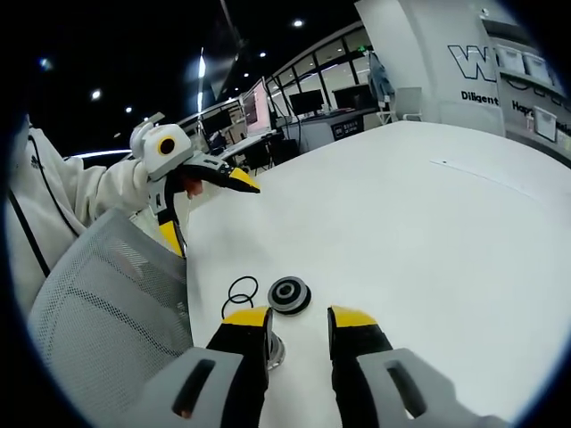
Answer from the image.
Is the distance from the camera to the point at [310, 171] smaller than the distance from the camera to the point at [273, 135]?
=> yes
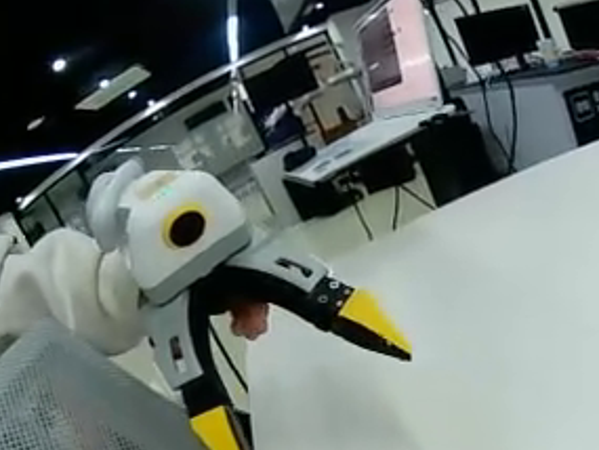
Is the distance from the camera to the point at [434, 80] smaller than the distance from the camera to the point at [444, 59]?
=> yes
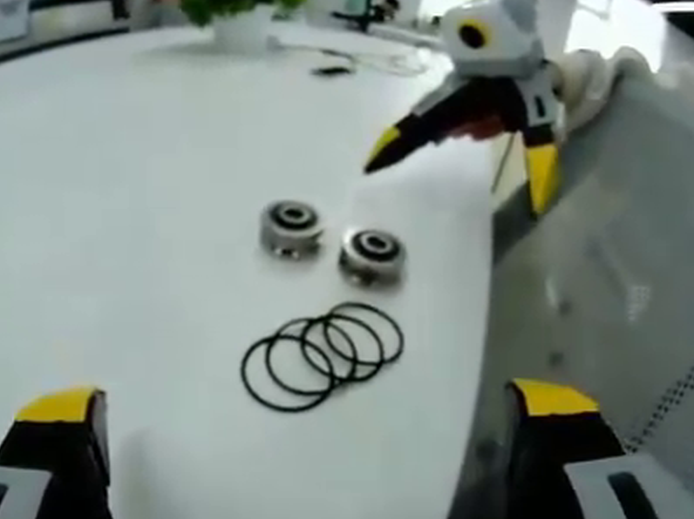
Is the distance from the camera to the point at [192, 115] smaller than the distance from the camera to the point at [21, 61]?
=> yes
